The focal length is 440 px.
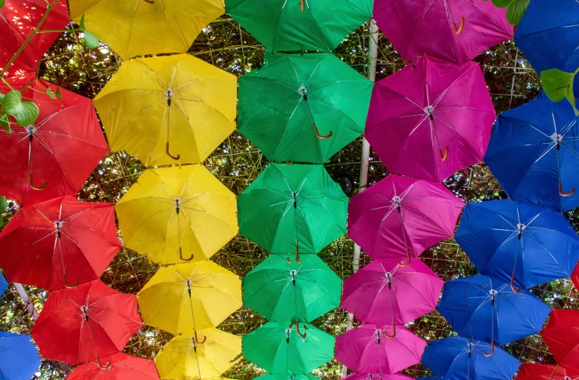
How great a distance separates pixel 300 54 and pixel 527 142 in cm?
210

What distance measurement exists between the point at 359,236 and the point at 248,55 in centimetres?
216

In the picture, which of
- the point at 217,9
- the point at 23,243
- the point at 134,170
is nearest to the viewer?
the point at 217,9

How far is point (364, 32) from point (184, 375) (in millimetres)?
4892

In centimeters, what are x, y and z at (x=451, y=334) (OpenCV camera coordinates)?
(243, 217, 656)

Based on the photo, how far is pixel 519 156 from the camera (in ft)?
12.6

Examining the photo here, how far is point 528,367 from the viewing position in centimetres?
550

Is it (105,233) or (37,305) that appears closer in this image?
(105,233)

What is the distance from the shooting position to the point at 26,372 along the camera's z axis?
469cm

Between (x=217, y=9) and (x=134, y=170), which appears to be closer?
(x=217, y=9)

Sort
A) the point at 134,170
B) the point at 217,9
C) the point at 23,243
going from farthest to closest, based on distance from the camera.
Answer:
the point at 134,170 → the point at 23,243 → the point at 217,9

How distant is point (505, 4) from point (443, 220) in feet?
11.4

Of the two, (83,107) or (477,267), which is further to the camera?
(477,267)

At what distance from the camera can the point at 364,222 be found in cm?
447

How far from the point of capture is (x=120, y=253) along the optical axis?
5.36 meters

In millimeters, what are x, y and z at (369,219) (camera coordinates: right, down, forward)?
(812, 298, 4442)

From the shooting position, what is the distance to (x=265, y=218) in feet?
14.4

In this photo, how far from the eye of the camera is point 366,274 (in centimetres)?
509

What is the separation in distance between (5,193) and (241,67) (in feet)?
7.87

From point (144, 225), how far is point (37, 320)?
1.67 m

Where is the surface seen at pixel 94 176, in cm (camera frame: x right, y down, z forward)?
(-214, -15, 480)

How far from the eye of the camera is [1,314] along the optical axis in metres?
5.18

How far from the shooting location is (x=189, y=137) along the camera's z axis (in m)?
3.77
